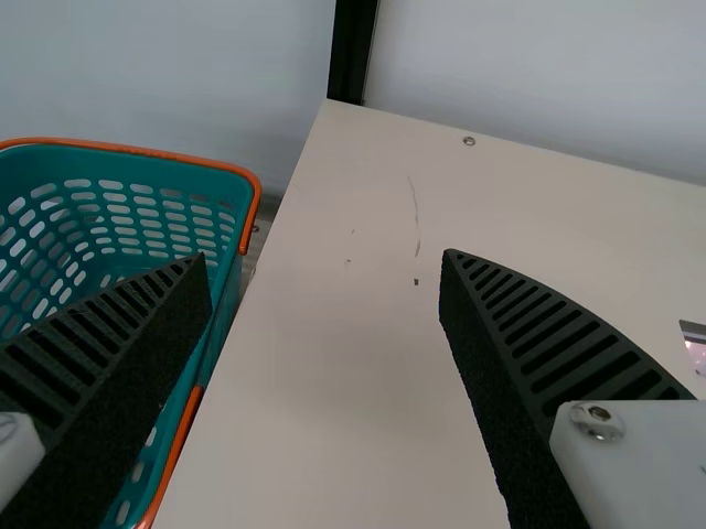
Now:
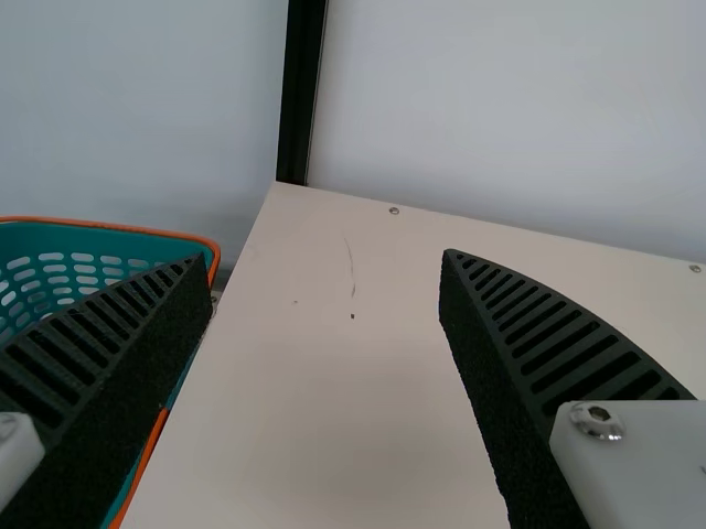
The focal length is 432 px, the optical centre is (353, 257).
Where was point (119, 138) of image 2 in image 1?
[145, 40]
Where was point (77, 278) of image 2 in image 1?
[108, 206]
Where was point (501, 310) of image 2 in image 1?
on the gripper
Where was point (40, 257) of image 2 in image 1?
[66, 184]
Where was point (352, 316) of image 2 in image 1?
[416, 282]
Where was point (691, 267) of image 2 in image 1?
out of view
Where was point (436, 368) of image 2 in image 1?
hidden
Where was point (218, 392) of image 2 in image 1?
[256, 375]
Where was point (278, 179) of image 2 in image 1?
[330, 96]
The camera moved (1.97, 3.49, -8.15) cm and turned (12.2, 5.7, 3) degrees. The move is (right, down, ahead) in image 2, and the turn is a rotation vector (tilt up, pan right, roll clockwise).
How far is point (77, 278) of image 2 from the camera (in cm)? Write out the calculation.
In image 1: (108, 206)
Lens distortion: small
With the camera's turn undone = (108, 206) rotated by (-12.2, -5.7, -3) degrees = (47, 313)
Parallax in y = 313 - 278 = 35 px
Pixels from centre = 313 - 257 = 56 px
Depth = (focal length × move down - pixels from centre × move ahead) / parallax = (432 × 3.49 - 56 × (-8.15)) / 35 = (1507.68 - (-456.4)) / 35 = 1964.08 / 35 = 56.1 cm
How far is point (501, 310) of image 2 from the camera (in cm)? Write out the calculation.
In image 1: it moves with the camera, so can't triangulate
Estimated depth ≈ 10.1 cm
